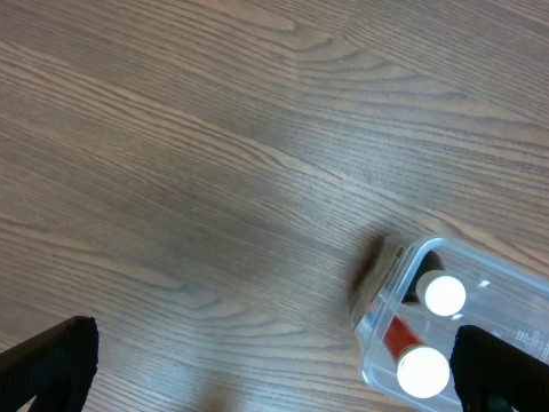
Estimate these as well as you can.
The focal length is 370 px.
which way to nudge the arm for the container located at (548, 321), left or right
Right, no doubt.
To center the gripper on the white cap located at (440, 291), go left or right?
Right, I think.
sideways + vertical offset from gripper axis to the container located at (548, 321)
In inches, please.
The gripper should go 11.4 in to the right and 8.1 in down.
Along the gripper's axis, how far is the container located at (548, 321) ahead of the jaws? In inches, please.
The container located at (548, 321): 8.9 in.
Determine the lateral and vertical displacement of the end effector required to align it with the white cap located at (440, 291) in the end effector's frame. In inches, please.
The in-plane displacement from the gripper axis to the white cap located at (440, 291) amounts to 4.7 in to the right and 3.9 in down.
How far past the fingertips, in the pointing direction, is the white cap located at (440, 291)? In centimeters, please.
Around 14.1 cm to go.
